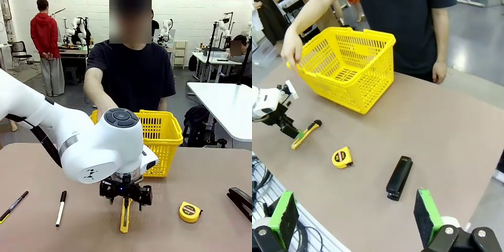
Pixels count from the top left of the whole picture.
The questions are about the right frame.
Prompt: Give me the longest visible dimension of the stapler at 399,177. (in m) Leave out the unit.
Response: 0.121

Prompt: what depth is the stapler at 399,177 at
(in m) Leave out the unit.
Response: 0.548

